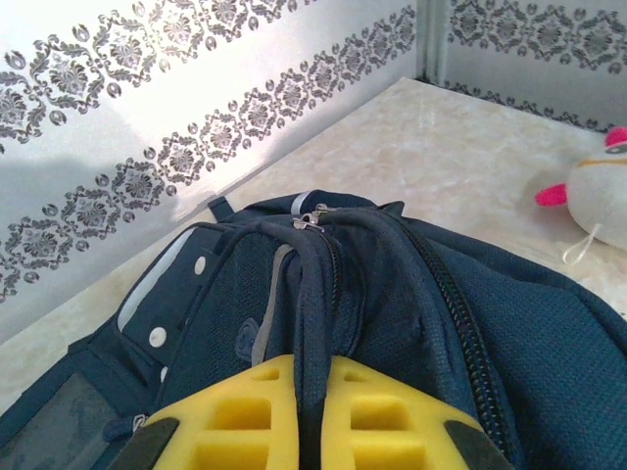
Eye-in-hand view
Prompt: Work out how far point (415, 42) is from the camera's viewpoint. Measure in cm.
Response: Around 64.5 centimetres

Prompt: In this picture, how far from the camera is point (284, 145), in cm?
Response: Around 56.4 centimetres

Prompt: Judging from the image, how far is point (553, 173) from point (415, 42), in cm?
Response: Around 34.2 centimetres

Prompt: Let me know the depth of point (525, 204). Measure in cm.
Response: Around 41.7 centimetres

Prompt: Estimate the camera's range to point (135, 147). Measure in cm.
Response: Around 42.7 centimetres

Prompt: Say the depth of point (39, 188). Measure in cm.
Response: Around 38.3 centimetres

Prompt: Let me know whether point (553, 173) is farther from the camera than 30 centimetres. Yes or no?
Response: Yes

